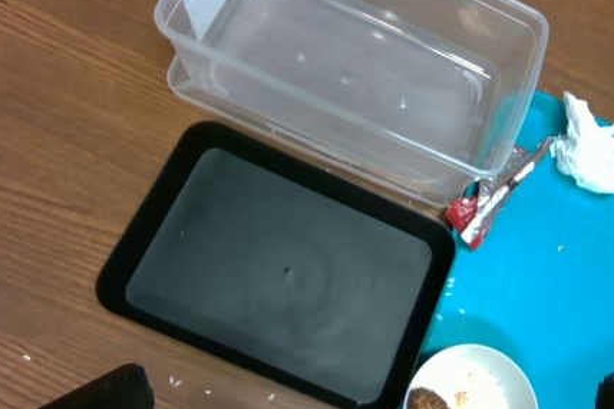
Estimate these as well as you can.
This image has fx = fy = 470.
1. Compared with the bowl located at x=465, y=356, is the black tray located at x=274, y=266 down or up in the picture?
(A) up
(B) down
A
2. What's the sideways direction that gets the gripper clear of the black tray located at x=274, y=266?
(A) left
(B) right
B
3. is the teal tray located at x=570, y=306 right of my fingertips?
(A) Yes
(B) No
A
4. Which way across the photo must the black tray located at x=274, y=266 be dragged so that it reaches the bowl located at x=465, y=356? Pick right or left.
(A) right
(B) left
A
